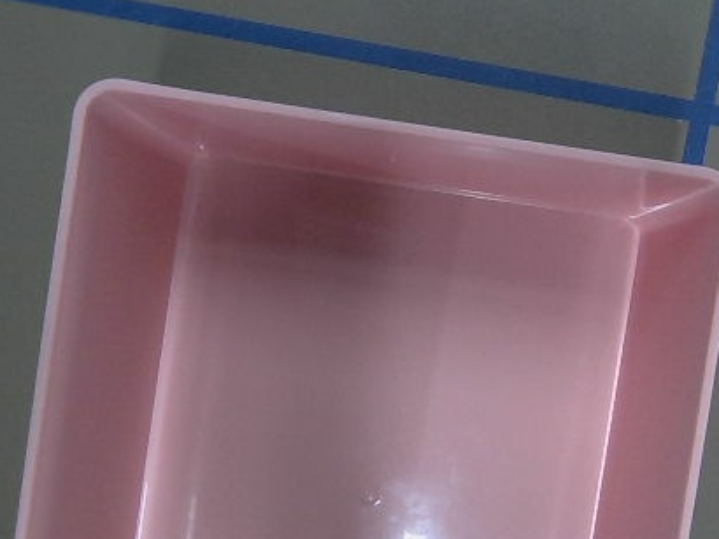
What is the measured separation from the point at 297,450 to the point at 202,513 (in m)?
0.057

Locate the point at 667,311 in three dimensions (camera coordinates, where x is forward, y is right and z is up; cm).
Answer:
(34.2, 13.4, -1.8)

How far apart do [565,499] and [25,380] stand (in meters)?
0.275

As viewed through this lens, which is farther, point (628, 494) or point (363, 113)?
point (363, 113)

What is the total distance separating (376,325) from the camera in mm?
400

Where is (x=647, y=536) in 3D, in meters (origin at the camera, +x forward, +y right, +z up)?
(0.321, 0.119, -0.110)

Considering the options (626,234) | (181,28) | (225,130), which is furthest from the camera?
(181,28)

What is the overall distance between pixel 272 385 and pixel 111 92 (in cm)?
16.0

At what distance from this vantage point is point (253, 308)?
1.332 feet

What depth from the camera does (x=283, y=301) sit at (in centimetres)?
40.5

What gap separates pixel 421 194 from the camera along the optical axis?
39.9 cm

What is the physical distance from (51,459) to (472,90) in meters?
0.250

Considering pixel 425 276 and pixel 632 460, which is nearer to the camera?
pixel 632 460

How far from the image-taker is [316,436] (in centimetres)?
40.1

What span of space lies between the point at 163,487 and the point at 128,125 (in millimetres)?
180

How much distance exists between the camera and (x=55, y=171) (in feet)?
1.373

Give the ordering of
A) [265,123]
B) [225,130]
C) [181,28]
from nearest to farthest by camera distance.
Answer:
[265,123] → [225,130] → [181,28]

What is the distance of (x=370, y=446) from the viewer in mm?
399

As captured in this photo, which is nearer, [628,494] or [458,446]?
[628,494]

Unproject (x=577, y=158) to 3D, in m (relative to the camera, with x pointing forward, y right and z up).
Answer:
(0.299, 0.081, 0.041)

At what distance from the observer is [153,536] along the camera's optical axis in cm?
40.9

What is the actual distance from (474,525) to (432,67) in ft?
0.744

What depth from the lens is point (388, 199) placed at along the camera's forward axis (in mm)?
400
